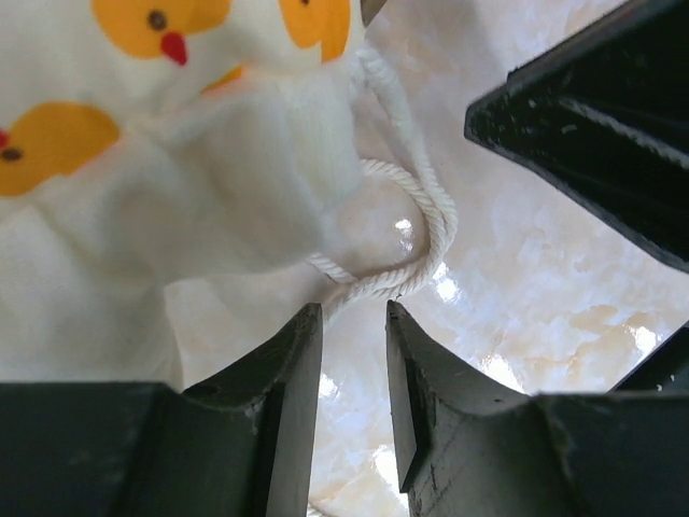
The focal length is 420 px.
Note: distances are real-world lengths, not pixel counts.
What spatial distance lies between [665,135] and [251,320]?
5.85 inches

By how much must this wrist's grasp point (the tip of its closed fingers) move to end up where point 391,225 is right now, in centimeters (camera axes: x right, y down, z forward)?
(1.7, -3.4, 3.5)

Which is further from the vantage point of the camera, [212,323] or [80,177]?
[212,323]

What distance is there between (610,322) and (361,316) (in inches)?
5.56

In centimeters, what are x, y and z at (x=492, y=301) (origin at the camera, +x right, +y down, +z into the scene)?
(6.9, 2.0, 20.3)

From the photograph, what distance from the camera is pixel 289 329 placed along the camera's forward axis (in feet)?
0.375

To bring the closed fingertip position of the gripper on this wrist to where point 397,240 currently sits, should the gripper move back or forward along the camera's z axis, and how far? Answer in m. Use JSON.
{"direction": "forward", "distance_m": 0.037}

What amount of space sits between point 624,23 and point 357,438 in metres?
0.179

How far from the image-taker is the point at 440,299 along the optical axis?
196mm

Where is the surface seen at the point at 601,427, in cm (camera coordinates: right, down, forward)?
(1.9, 1.3, 3.2)

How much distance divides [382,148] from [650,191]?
0.100 meters

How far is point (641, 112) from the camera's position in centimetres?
10.2

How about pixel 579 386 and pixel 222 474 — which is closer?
pixel 222 474

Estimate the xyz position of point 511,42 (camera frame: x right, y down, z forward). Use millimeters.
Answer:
(73, -98, 188)

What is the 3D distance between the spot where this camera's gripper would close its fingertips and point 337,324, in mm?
37

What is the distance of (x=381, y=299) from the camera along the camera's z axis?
0.617 ft

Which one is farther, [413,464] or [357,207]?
[357,207]

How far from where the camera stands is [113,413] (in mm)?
33

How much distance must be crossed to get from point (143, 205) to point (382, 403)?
6.27 inches

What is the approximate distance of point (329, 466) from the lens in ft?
0.632

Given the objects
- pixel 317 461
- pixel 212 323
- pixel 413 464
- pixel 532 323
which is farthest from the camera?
pixel 532 323

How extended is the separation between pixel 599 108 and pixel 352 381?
0.460 feet

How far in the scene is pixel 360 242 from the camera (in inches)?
7.16

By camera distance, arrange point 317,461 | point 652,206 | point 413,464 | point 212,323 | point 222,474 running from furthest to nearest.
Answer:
point 317,461 > point 212,323 > point 652,206 > point 413,464 > point 222,474

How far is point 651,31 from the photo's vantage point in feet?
0.303

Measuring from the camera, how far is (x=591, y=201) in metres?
0.117

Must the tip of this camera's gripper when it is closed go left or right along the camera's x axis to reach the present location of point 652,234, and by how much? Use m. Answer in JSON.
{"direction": "right", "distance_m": 0.075}
